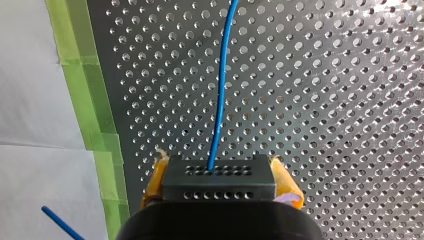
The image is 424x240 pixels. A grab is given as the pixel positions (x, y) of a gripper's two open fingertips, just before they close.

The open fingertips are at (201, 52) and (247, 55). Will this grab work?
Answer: Yes

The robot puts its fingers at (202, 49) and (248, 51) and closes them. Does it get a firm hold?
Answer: Yes

